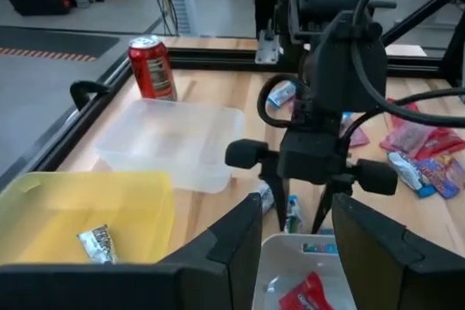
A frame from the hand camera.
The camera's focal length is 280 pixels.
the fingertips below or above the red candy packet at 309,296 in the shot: above
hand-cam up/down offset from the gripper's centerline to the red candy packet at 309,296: 19 cm down
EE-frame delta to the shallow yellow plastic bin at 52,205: 30 cm to the left, 13 cm down, 23 cm forward
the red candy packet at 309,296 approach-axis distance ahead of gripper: 13 cm
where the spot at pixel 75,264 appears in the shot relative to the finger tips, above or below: below
